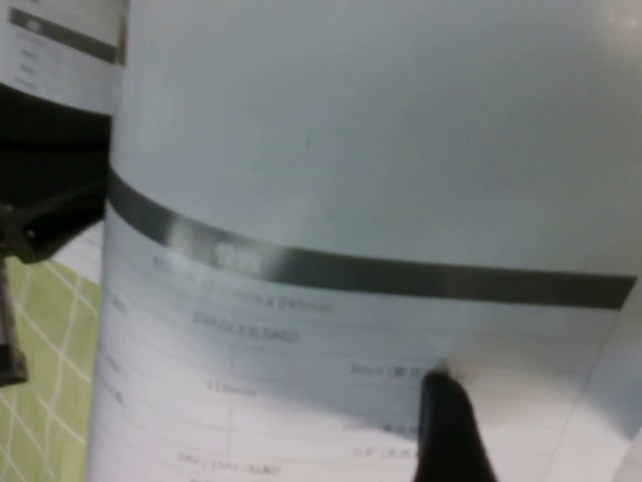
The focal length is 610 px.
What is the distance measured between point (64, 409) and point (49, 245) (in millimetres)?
157

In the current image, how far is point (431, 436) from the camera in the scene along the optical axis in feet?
0.30

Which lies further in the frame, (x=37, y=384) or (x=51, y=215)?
(x=37, y=384)

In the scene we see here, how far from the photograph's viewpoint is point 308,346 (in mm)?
119

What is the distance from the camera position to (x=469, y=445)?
0.09 meters

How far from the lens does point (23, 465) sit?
39.6cm

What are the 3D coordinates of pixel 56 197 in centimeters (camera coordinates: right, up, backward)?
(-9.1, 2.0, -21.2)

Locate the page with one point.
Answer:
[352,152]

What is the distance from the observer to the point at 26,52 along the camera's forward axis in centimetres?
28.1

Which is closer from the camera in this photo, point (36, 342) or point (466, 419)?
point (466, 419)

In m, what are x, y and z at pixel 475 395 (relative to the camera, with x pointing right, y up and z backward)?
(0.032, -0.029, -0.124)

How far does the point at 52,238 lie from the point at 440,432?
18.8 centimetres

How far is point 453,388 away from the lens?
107 millimetres

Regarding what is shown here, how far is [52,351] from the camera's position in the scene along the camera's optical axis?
35.4 cm

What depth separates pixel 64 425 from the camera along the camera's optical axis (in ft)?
1.17

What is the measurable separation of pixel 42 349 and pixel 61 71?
0.17 meters

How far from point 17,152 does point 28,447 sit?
0.25 metres

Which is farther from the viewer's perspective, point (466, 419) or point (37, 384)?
point (37, 384)
